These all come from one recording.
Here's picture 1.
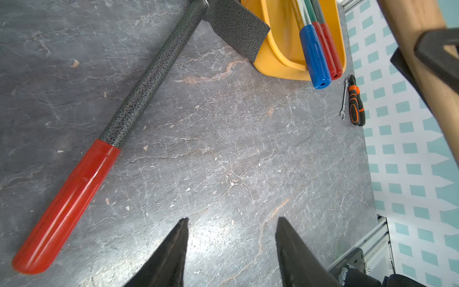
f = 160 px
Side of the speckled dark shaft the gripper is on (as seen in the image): right
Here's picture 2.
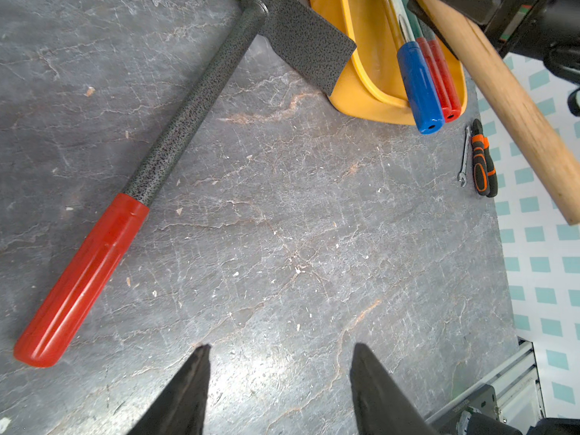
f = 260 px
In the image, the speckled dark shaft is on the left.
